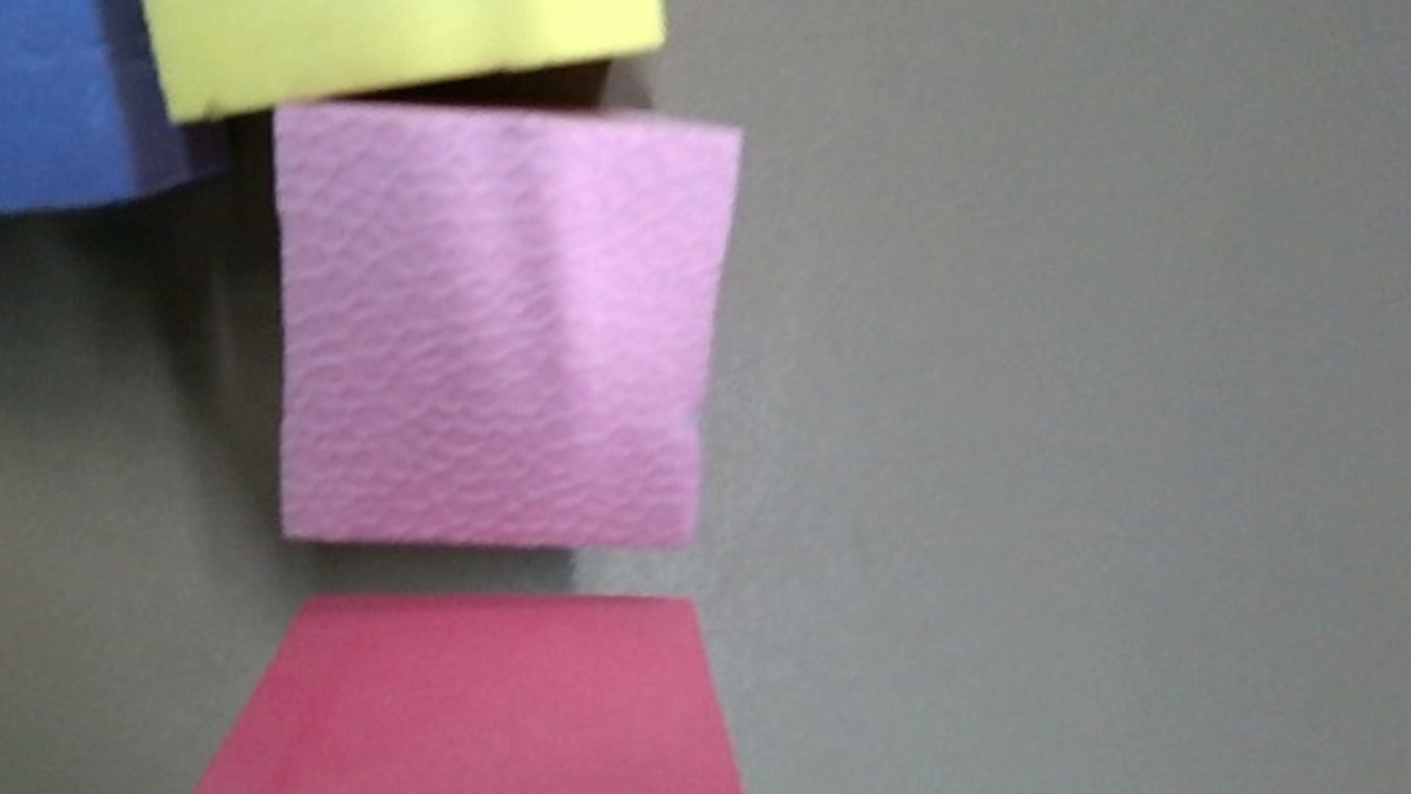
<question>Should the pink block at (496,331) go down or up in the frame in order to reach the red block at (469,724)?</question>
<answer>down</answer>
<question>In the robot's view, is the pink block at (496,331) wider than 0.9 inches? Return a boolean.</question>
<answer>true</answer>
<question>If the camera stays put, does the red block at (469,724) need to go right or left to end up horizontally centred?</question>
<answer>right</answer>
